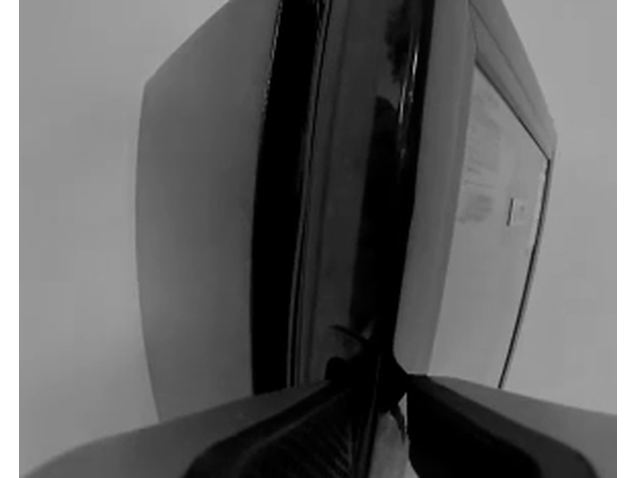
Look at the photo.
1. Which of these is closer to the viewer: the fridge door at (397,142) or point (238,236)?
The fridge door at (397,142)
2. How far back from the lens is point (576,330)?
~23.2 inches
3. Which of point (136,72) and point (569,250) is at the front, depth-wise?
Point (136,72)
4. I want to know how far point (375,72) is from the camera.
~3.5 inches
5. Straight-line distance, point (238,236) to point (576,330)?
~33.0 inches
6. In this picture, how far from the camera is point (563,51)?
~20.7 inches
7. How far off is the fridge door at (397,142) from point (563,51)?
~32.7 inches
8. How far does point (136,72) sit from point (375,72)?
~16.4 inches
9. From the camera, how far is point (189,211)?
~7.4 inches
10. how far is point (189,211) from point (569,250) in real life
~30.7 inches
